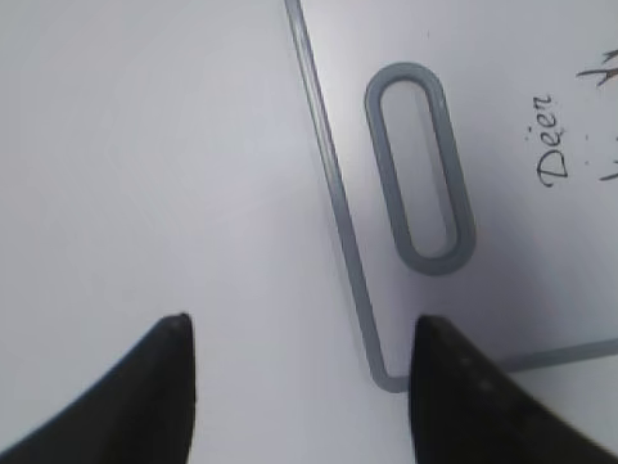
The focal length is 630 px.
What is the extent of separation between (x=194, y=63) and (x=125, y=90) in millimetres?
41

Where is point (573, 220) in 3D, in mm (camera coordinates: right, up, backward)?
(133, 6, -322)

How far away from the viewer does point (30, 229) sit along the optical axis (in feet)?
1.16

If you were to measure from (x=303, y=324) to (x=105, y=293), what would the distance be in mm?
113

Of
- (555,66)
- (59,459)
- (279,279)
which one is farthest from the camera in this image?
(279,279)

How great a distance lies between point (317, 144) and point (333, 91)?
2.9 centimetres

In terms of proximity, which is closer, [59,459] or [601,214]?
[59,459]

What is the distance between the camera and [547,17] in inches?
12.17

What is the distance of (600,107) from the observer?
313 millimetres

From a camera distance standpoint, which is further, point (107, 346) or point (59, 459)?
point (107, 346)

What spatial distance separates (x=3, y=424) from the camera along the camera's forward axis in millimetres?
370

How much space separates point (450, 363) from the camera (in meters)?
0.10

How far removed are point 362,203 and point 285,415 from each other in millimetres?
126

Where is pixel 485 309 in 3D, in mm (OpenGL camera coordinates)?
(91, -40, -333)

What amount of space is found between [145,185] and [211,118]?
52 mm

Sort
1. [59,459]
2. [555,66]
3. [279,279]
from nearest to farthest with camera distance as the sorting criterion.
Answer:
1. [59,459]
2. [555,66]
3. [279,279]

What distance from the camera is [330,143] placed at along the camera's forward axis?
329 millimetres

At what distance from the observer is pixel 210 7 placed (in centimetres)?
32.8

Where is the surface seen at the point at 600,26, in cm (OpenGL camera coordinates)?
(14.1, 10.0, -30.8)

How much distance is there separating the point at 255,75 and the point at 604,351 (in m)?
0.23

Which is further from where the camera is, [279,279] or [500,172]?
[279,279]

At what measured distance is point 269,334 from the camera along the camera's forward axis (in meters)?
0.35

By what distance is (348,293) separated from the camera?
34.4 centimetres
